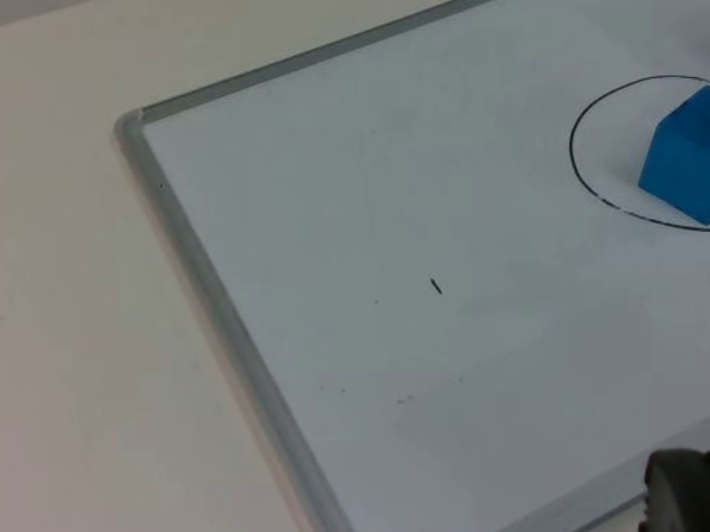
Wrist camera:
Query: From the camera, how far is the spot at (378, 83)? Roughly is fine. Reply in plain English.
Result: Maybe 611 mm.
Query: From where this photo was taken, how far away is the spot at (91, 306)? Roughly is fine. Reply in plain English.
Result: Approximately 494 mm.
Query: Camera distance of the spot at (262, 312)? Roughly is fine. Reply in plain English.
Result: I'd estimate 484 mm.
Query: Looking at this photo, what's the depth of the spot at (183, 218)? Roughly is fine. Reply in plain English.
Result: That's 536 mm.
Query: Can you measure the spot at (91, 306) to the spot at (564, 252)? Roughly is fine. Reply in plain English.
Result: It's about 275 mm.
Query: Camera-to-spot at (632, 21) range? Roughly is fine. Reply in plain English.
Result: Its depth is about 641 mm.
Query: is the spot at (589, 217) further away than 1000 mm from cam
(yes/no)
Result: no
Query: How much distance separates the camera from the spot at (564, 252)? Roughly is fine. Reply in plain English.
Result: 499 mm.
